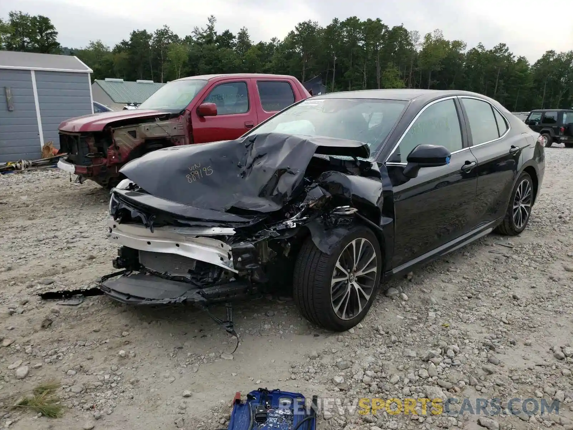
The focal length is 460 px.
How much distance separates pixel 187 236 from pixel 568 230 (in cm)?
506

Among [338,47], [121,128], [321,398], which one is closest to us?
[321,398]

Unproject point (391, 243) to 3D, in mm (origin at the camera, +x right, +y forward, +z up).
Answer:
(792, 3517, -214)

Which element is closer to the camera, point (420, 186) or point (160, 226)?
point (160, 226)

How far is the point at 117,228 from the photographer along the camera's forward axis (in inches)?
136

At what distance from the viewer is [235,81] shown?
7795 millimetres

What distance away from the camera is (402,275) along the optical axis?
3.76 meters

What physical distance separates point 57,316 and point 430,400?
274cm

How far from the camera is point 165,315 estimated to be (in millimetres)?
3551

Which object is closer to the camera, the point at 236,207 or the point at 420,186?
the point at 236,207

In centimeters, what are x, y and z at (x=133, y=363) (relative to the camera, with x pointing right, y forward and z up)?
(-98, 298, -95)

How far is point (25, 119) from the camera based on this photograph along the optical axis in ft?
41.9

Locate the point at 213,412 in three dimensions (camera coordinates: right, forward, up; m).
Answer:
(-0.40, 2.54, -1.08)

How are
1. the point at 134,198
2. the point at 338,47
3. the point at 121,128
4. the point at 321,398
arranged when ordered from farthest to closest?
the point at 338,47, the point at 121,128, the point at 134,198, the point at 321,398

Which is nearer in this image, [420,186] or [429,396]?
[429,396]

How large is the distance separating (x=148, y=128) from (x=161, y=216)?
4.29 metres

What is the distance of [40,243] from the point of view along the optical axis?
5.36 metres

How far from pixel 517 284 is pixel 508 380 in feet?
5.43

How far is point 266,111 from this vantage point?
7.94m

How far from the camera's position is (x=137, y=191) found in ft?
11.1

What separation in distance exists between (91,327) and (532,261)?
4.21m

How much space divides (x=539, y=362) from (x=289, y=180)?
202cm

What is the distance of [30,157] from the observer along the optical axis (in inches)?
507
